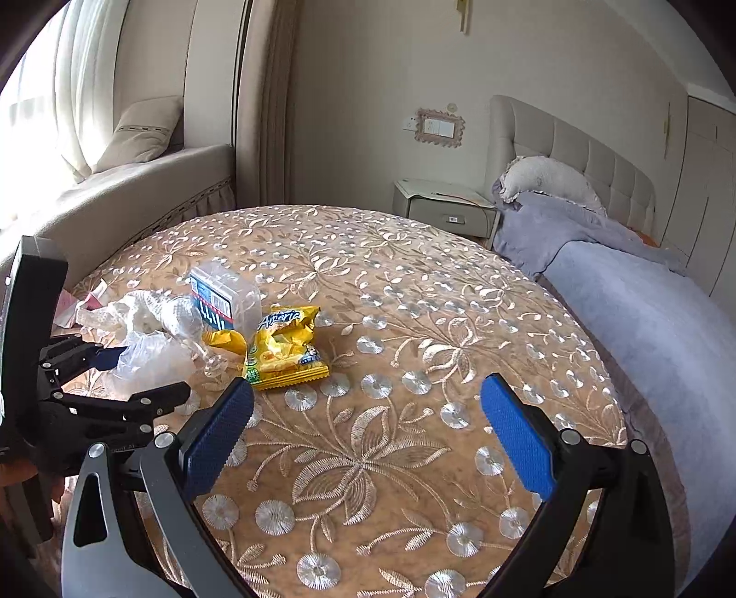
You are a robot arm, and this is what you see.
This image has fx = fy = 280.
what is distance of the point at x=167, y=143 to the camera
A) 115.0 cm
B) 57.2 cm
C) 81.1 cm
C)

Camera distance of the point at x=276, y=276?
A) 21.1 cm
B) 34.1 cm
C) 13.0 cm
B)

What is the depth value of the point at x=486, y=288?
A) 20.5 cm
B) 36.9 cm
B)

